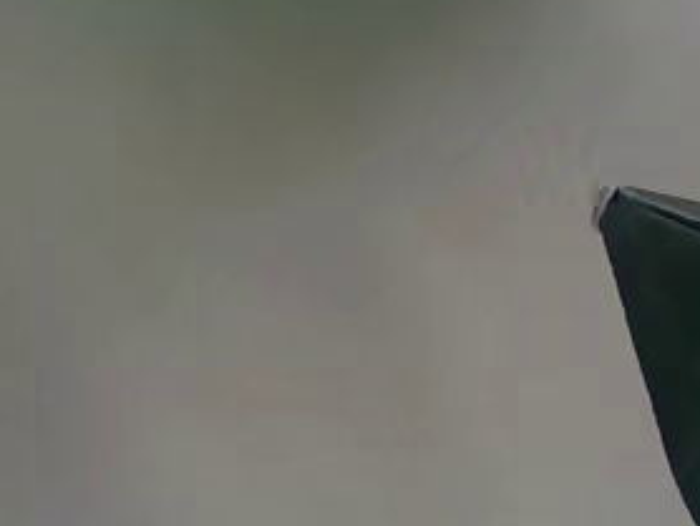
[request] How far does the camera sit from the spot at pixel [519, 129]?
[reply] 17.8 cm.
[request] How far does the camera sit from the spot at pixel [346, 202]?
[reply] 16.0 cm.
[request] How far does the camera sit from the spot at pixel [341, 328]?
[reply] 14.7 cm.
[request] How far does the camera sit from the spot at pixel [303, 363]?
[reply] 14.2 cm.
